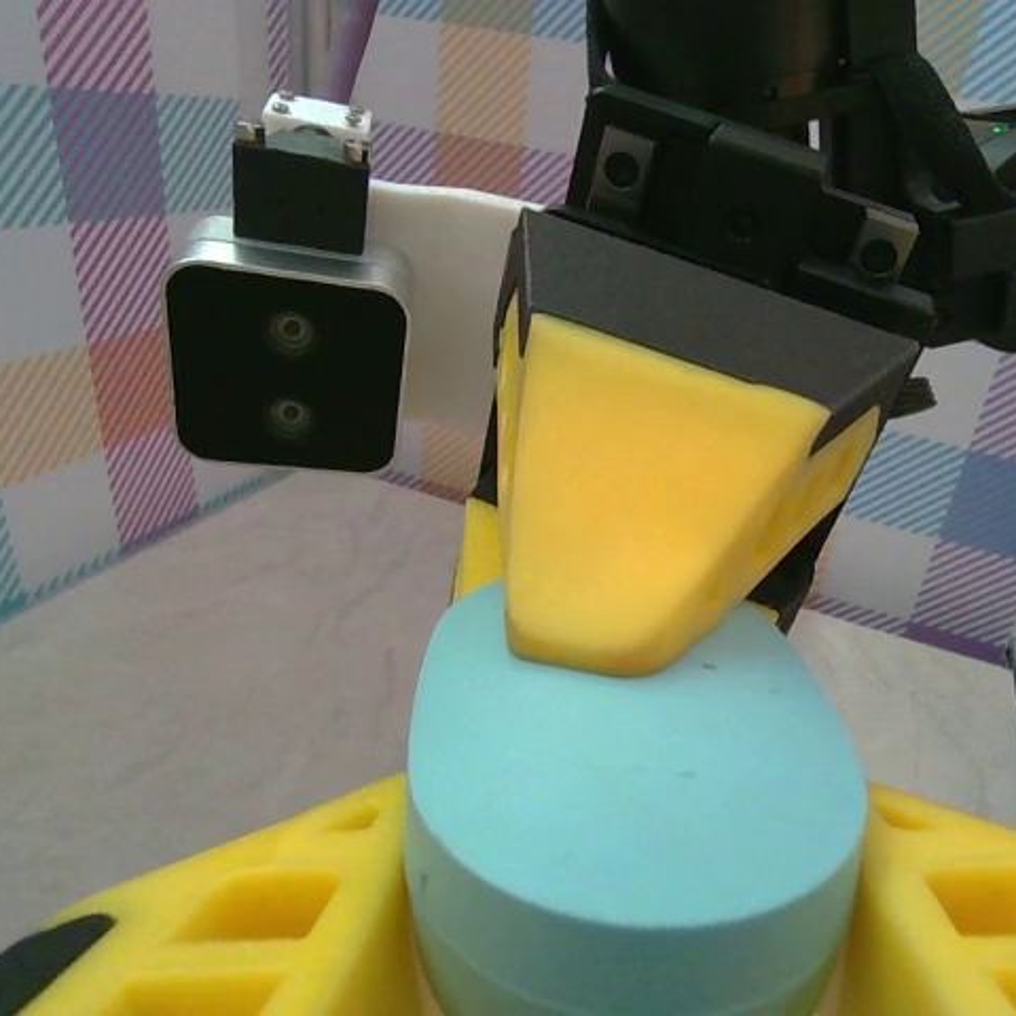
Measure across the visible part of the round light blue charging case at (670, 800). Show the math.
Physical size ≈ 3.6 cm
Edge pixels: (409, 800), (866, 800)
Size in the image = 866 − 409 = 457 px
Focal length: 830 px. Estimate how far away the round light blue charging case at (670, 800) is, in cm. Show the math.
Distance = focal length × physical size ÷ size in the image = 830 × 3.6 ÷ 457 = 6.5 cm
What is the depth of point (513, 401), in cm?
9.8
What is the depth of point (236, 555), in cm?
69.7
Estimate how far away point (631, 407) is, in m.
0.083
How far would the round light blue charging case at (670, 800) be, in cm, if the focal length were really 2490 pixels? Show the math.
Distance = focal length × physical size ÷ size in the image = 2490 × 3.6 ÷ 457 = 19.6 cm
